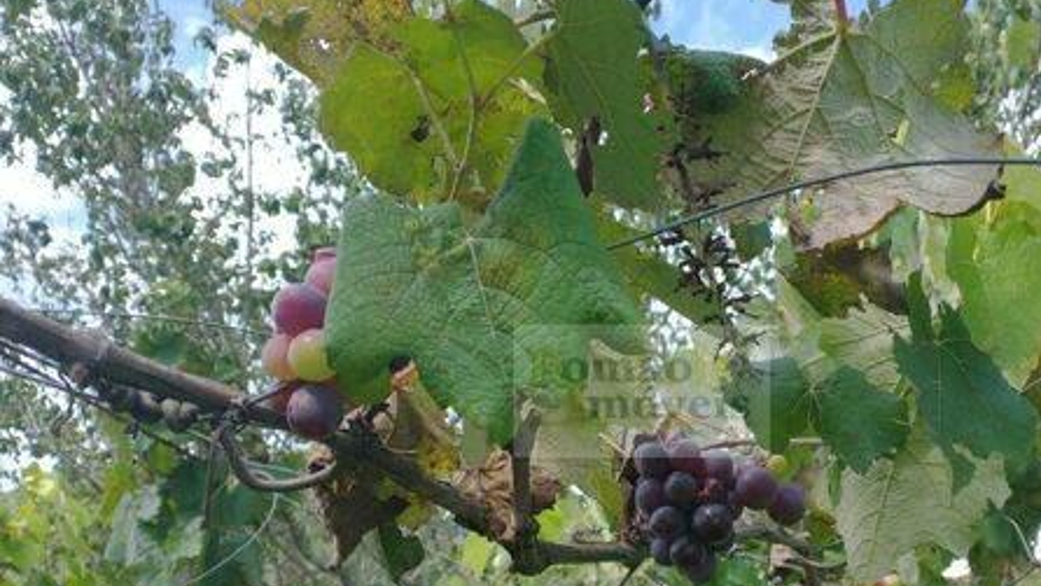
Tell me the distance between the camera and the purple grape bunch at 304,353. Roughly is fine. -> Approximately 821 mm.
The grape stem at 262,479 farther than the green grape leaf at 477,290 by? Roughly is fine. -> Approximately 153 mm.
Give me the range from the camera to the spot at 937,353. Roughly is fine. -> Approximately 829 mm.
Please tell me the depth of the spot at 703,99 as seen from the camera. Roughly is fine. -> Approximately 802 mm.
distance from camera to the spot at 951,176? Roughly is fine. -> Approximately 781 mm.
Give the depth of the spot at 650,274 relative to the camera. Roughly is fine. -> Approximately 865 mm.
